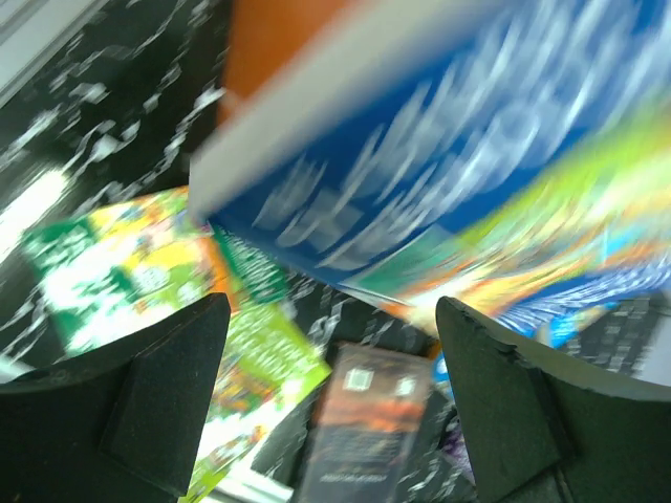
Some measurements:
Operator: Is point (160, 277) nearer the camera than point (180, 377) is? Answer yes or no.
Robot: No.
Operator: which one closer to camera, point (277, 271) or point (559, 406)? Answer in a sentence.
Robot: Between point (277, 271) and point (559, 406), the lens is nearest to point (559, 406).
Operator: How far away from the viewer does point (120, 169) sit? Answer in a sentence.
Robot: The camera is separated from point (120, 169) by 0.376 m.
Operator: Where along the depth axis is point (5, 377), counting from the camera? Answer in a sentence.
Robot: The range from the camera to point (5, 377) is 0.352 m.
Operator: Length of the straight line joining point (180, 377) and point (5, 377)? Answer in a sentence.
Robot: The real-world distance between point (180, 377) and point (5, 377) is approximately 0.357 m.
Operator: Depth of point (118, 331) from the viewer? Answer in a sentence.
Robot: The picture puts point (118, 331) at a depth of 0.360 m.
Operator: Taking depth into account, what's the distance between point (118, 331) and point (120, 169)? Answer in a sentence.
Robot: From point (118, 331) to point (120, 169) it is 0.149 m.
